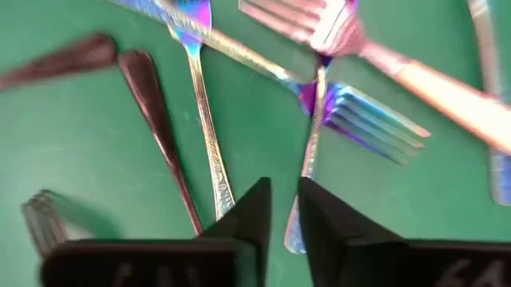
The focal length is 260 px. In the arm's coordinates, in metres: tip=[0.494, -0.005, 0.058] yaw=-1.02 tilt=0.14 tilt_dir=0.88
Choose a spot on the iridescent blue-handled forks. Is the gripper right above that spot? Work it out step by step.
Iridescent blue-handled forks: pixel (351, 112)
Spot straight below the gripper: (276, 152)
Offset right in the picture ≈ 0.045 m
Offset up in the picture ≈ 0.026 m
Picture right, in the arm's axes = (cos(yaw), sin(yaw)) = (cos(-1.02), sin(-1.02)) = (0.523, -0.852)
Picture up, in the arm's axes = (-sin(yaw), cos(yaw)) = (0.852, 0.523)
Move = offset right × picture right + offset up × picture up = 0.045 × (0.523, -0.852) + 0.026 × (0.852, 0.523) = (0.046, -0.025) m
Goal = tip + move = (0.494, -0.005) + (0.046, -0.025) = (0.540, -0.030) m
Length of the move = √(0.046² + (-0.025)²) = 0.052 m
Lined up (within 0.02 m)? 0.052 ≥ 0.02, so no
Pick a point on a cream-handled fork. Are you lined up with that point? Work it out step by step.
Cream-handled fork: pixel (415, 76)
Spot straight below the gripper: (276, 152)
Offset right in the picture ≈ 0.079 m
Offset up in the picture ≈ 0.048 m
Picture right, in the arm's axes = (cos(yaw), sin(yaw)) = (cos(-1.02), sin(-1.02)) = (0.523, -0.852)
Picture up, in the arm's axes = (-sin(yaw), cos(yaw)) = (0.852, 0.523)
Move = offset right × picture right + offset up × picture up = 0.079 × (0.523, -0.852) + 0.048 × (0.852, 0.523) = (0.082, -0.042) m
Goal = tip + move = (0.494, -0.005) + (0.082, -0.042) = (0.576, -0.047) m
Length of the move = √(0.082² + (-0.042)²) = 0.092 m
Lined up (within 0.02 m)? 0.092 ≥ 0.02, so no
